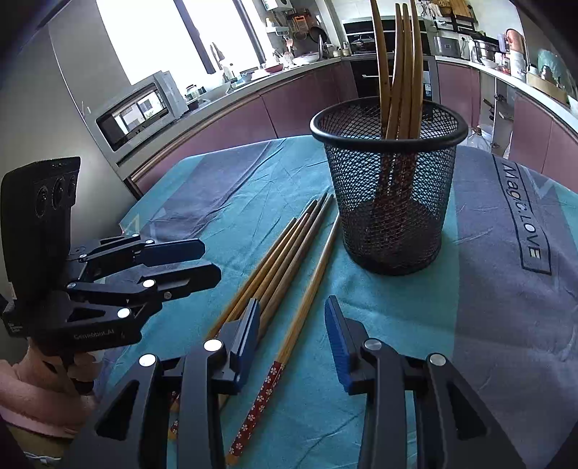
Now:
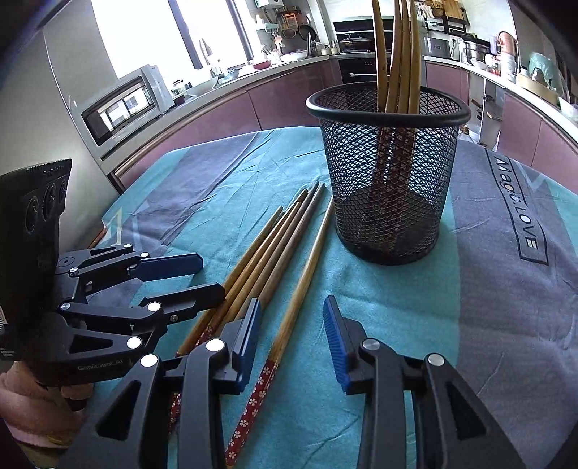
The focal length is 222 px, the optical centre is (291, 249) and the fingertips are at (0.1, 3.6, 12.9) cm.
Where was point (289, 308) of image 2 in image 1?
[296, 314]
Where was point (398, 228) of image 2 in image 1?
[400, 241]
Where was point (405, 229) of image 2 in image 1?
[407, 242]
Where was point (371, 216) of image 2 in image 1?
[374, 230]
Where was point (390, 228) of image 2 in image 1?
[392, 241]
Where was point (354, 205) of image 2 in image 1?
[358, 219]
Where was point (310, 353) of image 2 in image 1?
[314, 357]
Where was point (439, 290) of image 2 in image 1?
[439, 300]
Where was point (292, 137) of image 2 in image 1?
[304, 146]
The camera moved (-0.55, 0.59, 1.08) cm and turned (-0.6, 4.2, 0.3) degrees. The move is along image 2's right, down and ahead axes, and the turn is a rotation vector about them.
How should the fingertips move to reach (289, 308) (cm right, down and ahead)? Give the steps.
Match in image 1: (296, 314)
Lens distortion: small
With the camera's turn undone = (296, 314) rotated by (0.6, -4.2, -0.3) degrees = (280, 312)
Shift in x = 280 - 289 = -9 px, too small to triangulate
Depth ≈ 13.0 cm
Right of the camera = (x - centre x) × depth / focal length = (289 - 291) × 13.0 / 222 = -0.1 cm
Down from the camera = (y - centre y) × depth / focal length = (308 - 249) × 13.0 / 222 = 3.5 cm
From the fingertips = (right, down, depth) - fingertips = (-0.1, 3.5, 13.0) - (0.1, 3.6, 12.9) = (-0.2, -0.1, 0.1) cm
Between the fingers? yes
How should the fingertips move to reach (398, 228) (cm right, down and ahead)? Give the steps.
Match in image 1: (400, 241)
Lens distortion: small
With the camera's turn undone = (400, 241) rotated by (0.6, -4.2, -0.3) degrees = (380, 238)
Shift in x = 380 - 398 = -18 px
Pixels from centre = 380 - 291 = 89 px
Depth = (focal length × move right - pixels from centre × move ahead) / shift = (222 × (-0.55) - 89 × 1.08) / (-18) = (-122.1 - 96.12) / (-18) = -218.22 / (-18) = 12.1 cm
Right of the camera ≈ 6.3 cm
Down from the camera ≈ -1.3 cm
From the fingertips = (right, down, depth) - fingertips = (6.3, -1.3, 12.1) - (0.1, 3.6, 12.9) = (6.2, -4.9, -0.8) cm
Between the fingers? no
